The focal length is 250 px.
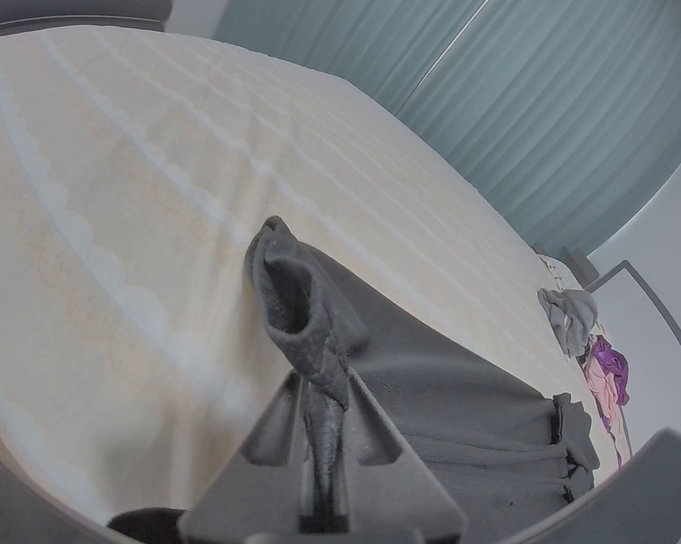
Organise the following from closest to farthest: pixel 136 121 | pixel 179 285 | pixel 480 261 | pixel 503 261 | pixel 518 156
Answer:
pixel 179 285 < pixel 136 121 < pixel 480 261 < pixel 503 261 < pixel 518 156

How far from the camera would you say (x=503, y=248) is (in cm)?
62.9

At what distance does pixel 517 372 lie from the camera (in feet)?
0.861

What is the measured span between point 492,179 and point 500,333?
1537 mm

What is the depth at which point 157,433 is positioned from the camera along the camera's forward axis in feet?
0.234

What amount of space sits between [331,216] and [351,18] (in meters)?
1.838

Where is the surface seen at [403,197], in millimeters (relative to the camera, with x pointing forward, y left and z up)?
(370, -99, 115)

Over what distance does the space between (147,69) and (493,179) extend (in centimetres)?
178.4

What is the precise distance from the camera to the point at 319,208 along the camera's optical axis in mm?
220

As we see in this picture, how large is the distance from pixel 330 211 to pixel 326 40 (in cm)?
182.5

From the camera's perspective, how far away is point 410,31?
1090 millimetres

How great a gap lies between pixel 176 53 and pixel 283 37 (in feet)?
5.764

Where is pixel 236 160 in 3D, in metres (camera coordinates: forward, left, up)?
(0.188, 0.089, 0.095)

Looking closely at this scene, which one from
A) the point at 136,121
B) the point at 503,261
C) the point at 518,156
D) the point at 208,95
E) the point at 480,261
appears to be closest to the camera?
the point at 136,121

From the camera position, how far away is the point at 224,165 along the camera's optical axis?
17.6cm

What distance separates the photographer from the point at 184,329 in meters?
0.101

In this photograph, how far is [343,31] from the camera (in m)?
1.196

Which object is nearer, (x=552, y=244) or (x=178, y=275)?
(x=178, y=275)

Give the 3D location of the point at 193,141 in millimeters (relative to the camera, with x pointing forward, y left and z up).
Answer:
(168, 122, 107)

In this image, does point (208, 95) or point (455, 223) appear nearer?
point (208, 95)

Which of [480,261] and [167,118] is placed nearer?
[167,118]

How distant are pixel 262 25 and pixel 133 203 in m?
2.239

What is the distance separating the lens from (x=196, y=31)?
4.312 feet
